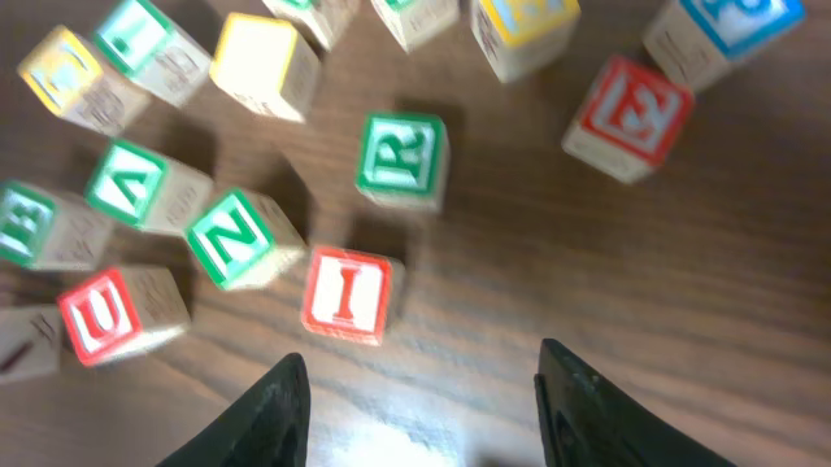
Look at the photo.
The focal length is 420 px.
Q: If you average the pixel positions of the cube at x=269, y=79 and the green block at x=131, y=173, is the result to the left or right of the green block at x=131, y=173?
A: Right.
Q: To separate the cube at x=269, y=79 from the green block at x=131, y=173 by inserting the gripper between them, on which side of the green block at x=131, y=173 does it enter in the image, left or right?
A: Right.
